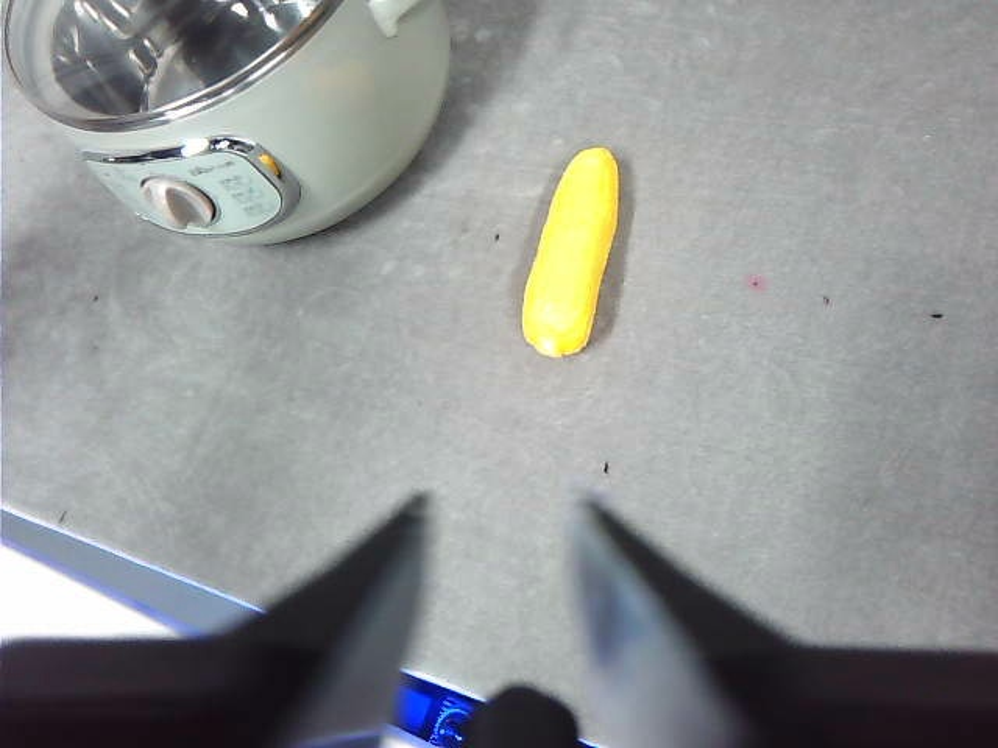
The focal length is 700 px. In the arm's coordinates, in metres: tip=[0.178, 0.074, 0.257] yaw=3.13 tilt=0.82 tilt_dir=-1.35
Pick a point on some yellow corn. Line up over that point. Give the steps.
Yellow corn: pixel (580, 226)
Where the gripper would land: (628, 636)
Offset right in the picture ≈ -0.012 m
Offset up in the picture ≈ 0.216 m
Picture right, in the arm's axes = (cos(yaw), sin(yaw)) = (cos(3.13), sin(3.13)) = (-1.000, 0.012)
Picture up, in the arm's axes = (-sin(yaw), cos(yaw)) = (-0.012, -1.000)
Move = offset right × picture right + offset up × picture up = -0.012 × (-1.000, 0.012) + 0.216 × (-0.012, -1.000) = (0.009, -0.216) m
New position = tip + move = (0.178, 0.074) + (0.009, -0.216) = (0.187, -0.142) m
Distance to move = √(0.009² + (-0.216)²) = 0.216 m
Already lined up (within 0.02 m)? 0.216 ≥ 0.02, so no
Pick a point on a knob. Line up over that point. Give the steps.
Knob: pixel (181, 206)
Where the gripper would land: (628, 636)
Offset right in the picture ≈ -0.231 m
Offset up in the picture ≈ 0.223 m
Picture right, in the arm's axes = (cos(yaw), sin(yaw)) = (cos(3.13), sin(3.13)) = (-1.000, 0.012)
Picture up, in the arm's axes = (-sin(yaw), cos(yaw)) = (-0.012, -1.000)
Move = offset right × picture right + offset up × picture up = -0.231 × (-1.000, 0.012) + 0.223 × (-0.012, -1.000) = (0.228, -0.226) m
New position = tip + move = (0.178, 0.074) + (0.228, -0.226) = (0.406, -0.152) m
Distance to move = √(0.228² + (-0.226)²) = 0.321 m
Already lined up (within 0.02 m)? 0.321 ≥ 0.02, so no
